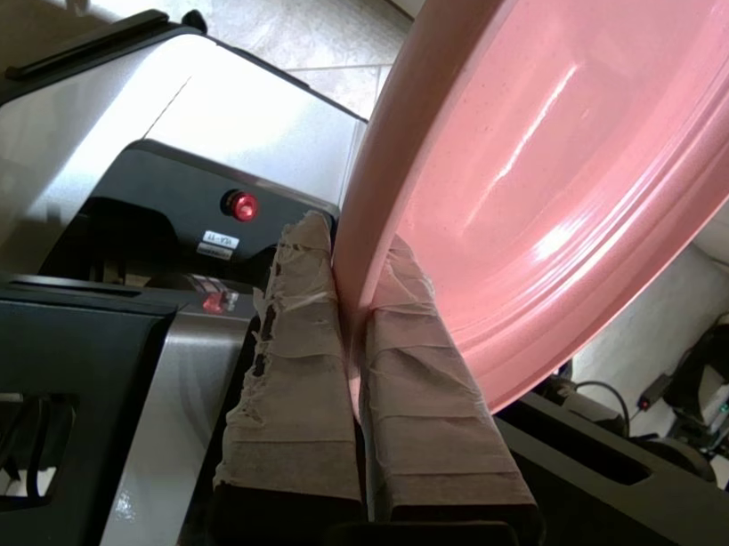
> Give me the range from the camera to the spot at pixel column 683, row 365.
Around 277.9 centimetres
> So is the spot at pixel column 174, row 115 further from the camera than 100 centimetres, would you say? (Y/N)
N
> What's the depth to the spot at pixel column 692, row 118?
Around 20.8 centimetres
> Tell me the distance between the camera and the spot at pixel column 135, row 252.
Around 50.9 centimetres
